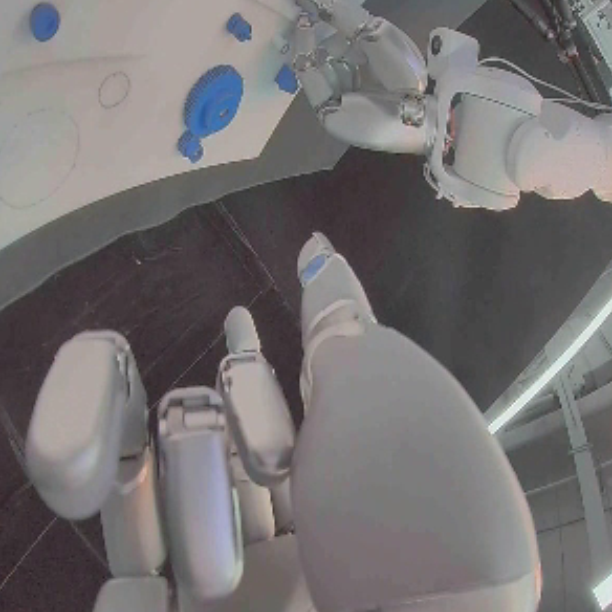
Along the camera's viewing axis, pixel column 120, row 309 is 72.0 cm out.
The z-distance from the camera to pixel column 149, row 248 is 82.6 cm.
Going straight from pixel column 101, row 141 to pixel column 468, row 328 covers 119.8 cm.
